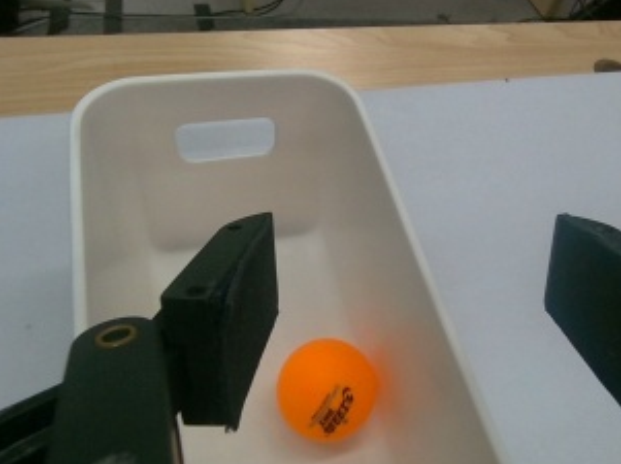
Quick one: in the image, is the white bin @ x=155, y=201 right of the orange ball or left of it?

Left.

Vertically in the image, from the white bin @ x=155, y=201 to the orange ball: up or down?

Down.

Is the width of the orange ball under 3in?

Yes.

